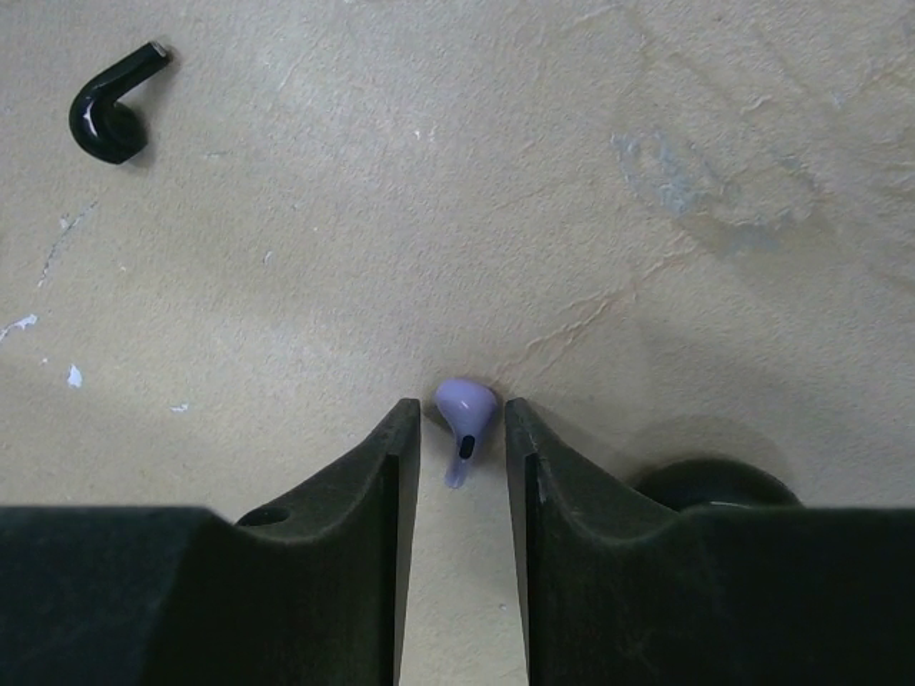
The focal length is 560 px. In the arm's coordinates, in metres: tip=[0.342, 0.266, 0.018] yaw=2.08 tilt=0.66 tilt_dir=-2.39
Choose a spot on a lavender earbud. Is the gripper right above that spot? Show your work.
Lavender earbud: pixel (468, 415)
Where the gripper would land: (462, 409)
Gap right in the picture ≈ 0.002 m
Gap up in the picture ≈ -0.001 m
Picture right, in the arm's axes = (cos(yaw), sin(yaw)) = (cos(2.08), sin(2.08)) = (-0.487, 0.873)
Picture up, in the arm's axes = (-sin(yaw), cos(yaw)) = (-0.873, -0.487)
Move = gap right * picture right + gap up * picture up = 0.002 * (-0.487, 0.873) + (-0.001) * (-0.873, -0.487) = (0.000, 0.002) m
Goal = tip + move = (0.342, 0.266) + (0.000, 0.002) = (0.342, 0.268) m
Length of the move = sqrt(0.000^2 + 0.002^2) = 0.002 m
Lined up (within 0.02 m)? 0.002 < 0.02, so yes
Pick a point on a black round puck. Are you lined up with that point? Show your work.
Black round puck: pixel (715, 485)
Where the gripper would land: (462, 409)
Gap right in the picture ≈ 0.063 m
Gap up in the picture ≈ -0.011 m
Picture right, in the arm's axes = (cos(yaw), sin(yaw)) = (cos(2.08), sin(2.08)) = (-0.487, 0.873)
Picture up, in the arm's axes = (-sin(yaw), cos(yaw)) = (-0.873, -0.487)
Move = gap right * picture right + gap up * picture up = 0.063 * (-0.487, 0.873) + (-0.011) * (-0.873, -0.487) = (-0.021, 0.060) m
Goal = tip + move = (0.342, 0.266) + (-0.021, 0.060) = (0.321, 0.326) m
Length of the move = sqrt((-0.021)^2 + 0.060^2) = 0.064 m
Lined up (within 0.02 m)? 0.064 >= 0.02, so no
